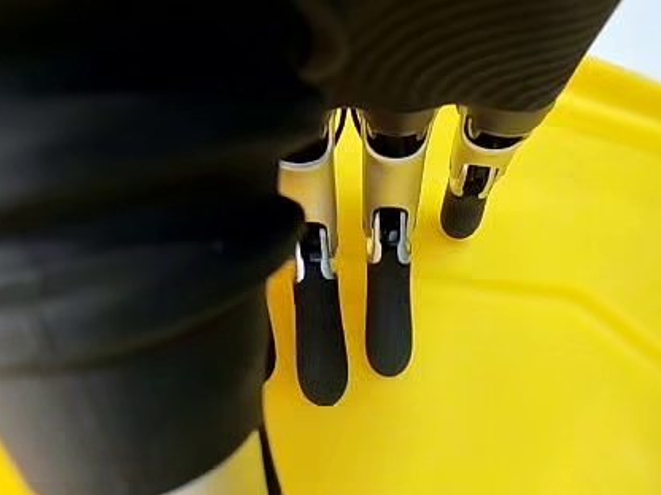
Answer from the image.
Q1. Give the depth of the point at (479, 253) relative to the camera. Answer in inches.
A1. I'd estimate 7 in.

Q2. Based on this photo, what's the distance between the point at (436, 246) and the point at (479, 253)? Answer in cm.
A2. Close to 2 cm.

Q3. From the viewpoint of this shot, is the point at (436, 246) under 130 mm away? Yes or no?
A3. No

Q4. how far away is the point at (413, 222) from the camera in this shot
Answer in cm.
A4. Its depth is about 15 cm.

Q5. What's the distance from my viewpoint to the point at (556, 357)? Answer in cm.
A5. I'd estimate 18 cm.

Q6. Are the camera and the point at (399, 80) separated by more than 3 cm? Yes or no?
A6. Yes

